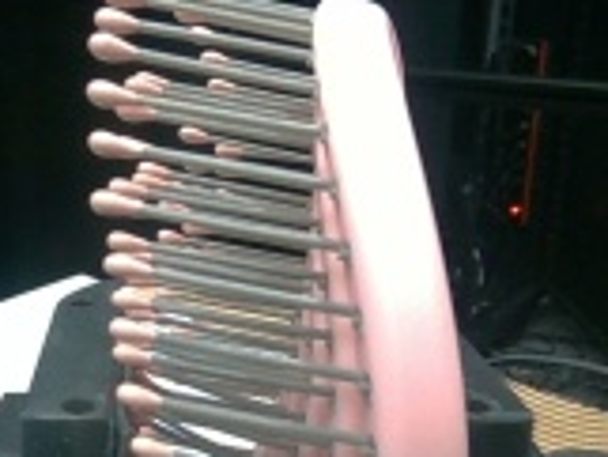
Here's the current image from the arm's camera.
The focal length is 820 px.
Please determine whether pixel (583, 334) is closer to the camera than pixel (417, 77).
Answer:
No.
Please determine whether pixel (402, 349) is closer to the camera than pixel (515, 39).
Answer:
Yes.
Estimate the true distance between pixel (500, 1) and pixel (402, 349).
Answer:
1.95 m.
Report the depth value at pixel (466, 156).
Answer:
1.84 m.
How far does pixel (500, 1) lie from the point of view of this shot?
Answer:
1.91 m.
